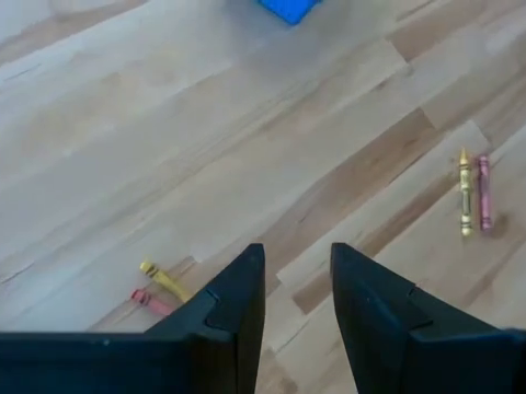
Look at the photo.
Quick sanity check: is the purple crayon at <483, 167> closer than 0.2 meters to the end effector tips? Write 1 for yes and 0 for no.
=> 0
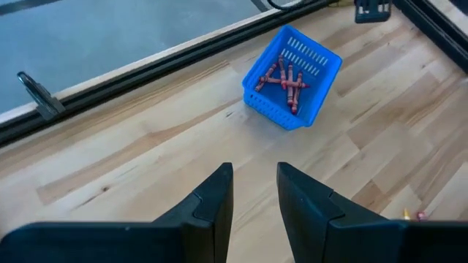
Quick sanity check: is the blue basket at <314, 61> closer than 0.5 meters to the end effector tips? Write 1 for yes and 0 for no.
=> 1
